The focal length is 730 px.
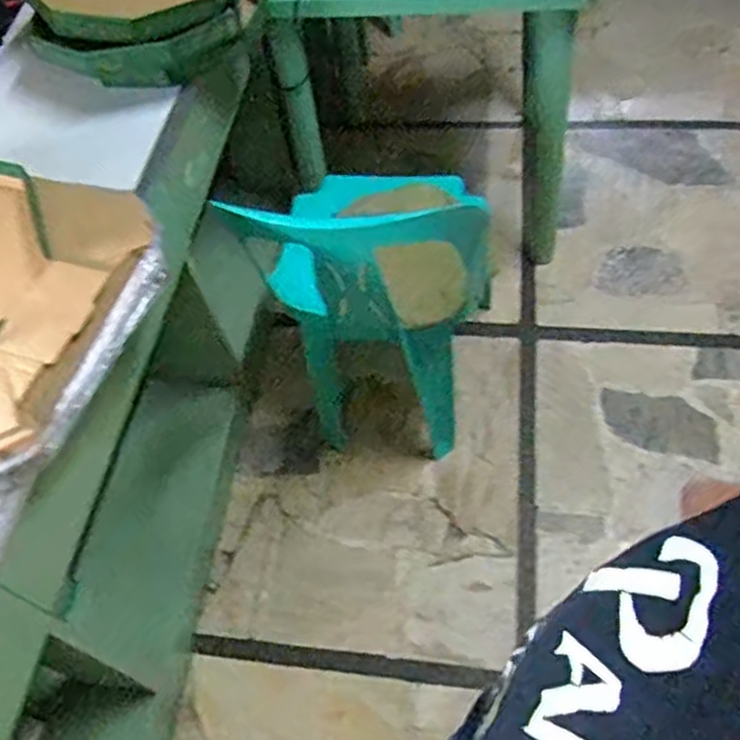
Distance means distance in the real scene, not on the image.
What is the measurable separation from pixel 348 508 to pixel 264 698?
0.368 metres

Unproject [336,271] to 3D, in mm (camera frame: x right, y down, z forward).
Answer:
(-47, -140, 1003)

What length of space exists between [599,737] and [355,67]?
7.035 ft

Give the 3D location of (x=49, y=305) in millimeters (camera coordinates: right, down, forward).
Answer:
(-366, -75, 824)

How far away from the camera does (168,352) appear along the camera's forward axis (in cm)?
150.1

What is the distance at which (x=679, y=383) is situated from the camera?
5.011 ft

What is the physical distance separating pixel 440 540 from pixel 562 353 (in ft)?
1.625

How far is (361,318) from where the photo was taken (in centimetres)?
119.4

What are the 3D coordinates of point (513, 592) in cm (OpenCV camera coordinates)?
(25.6, 39.3, 134.0)

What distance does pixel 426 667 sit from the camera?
1.317 metres

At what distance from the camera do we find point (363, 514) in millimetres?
1481

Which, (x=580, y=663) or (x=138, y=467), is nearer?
(x=580, y=663)

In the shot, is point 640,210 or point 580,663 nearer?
point 580,663

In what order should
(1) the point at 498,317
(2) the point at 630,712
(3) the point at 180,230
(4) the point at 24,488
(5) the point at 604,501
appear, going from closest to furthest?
(2) the point at 630,712, (4) the point at 24,488, (3) the point at 180,230, (5) the point at 604,501, (1) the point at 498,317

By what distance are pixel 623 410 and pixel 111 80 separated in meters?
1.142

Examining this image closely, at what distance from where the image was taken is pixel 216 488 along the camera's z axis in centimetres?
149.5

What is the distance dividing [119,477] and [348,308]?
1.883ft

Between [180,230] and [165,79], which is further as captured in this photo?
[180,230]

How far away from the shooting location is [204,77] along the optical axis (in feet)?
3.773

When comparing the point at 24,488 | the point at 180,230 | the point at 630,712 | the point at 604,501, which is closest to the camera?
the point at 630,712

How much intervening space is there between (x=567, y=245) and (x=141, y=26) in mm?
1101

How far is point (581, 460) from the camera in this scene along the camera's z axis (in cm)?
145.6

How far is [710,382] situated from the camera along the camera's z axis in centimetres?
151.3
